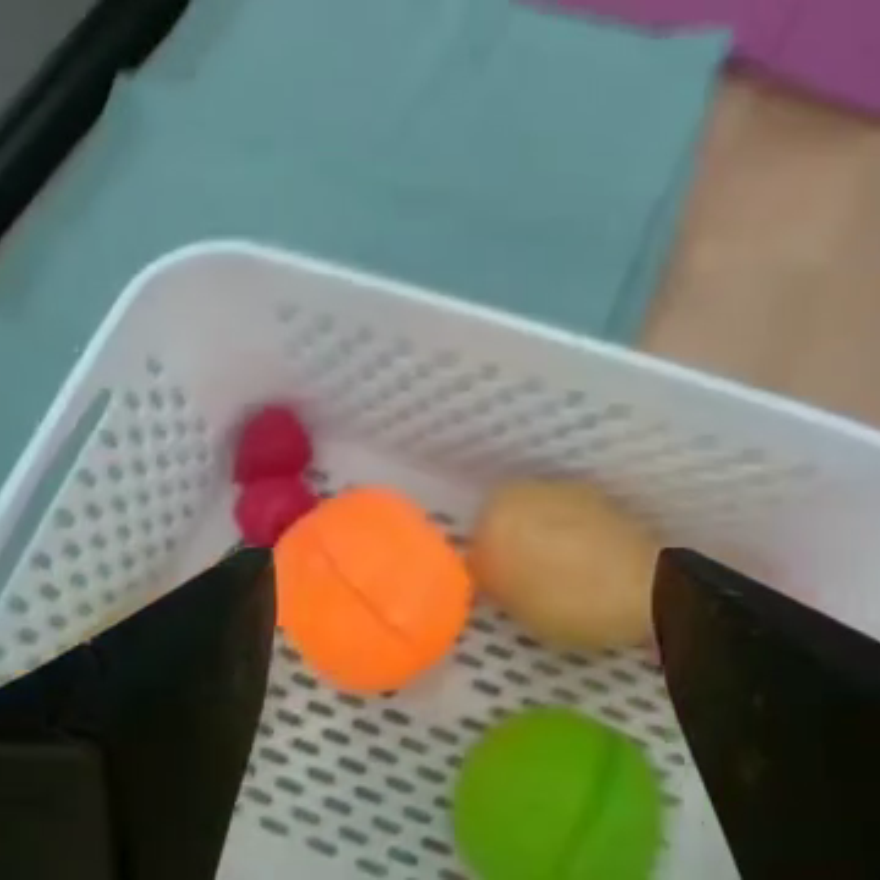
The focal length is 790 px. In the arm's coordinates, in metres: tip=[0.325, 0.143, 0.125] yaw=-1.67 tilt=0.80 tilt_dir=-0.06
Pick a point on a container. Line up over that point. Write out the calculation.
Container: pixel (416, 367)
Spot straight below the gripper: (453, 713)
Offset right in the image ≈ -0.009 m
Offset up in the image ≈ 0.080 m
Image right, in the arm's axes = (cos(yaw), sin(yaw)) = (cos(-1.67), sin(-1.67)) = (-0.099, -0.995)
Image up, in the arm's axes = (-sin(yaw), cos(yaw)) = (0.995, -0.099)
Move = offset right × image right + offset up × image up = -0.009 × (-0.099, -0.995) + 0.080 × (0.995, -0.099) = (0.080, 0.001) m
Target = tip + move = (0.325, 0.143) + (0.080, 0.001) = (0.405, 0.144) m
Length of the move = √(0.080² + 0.001²) = 0.080 m
Lined up to begin with (within 0.02 m)? 0.080 ≥ 0.02, so no
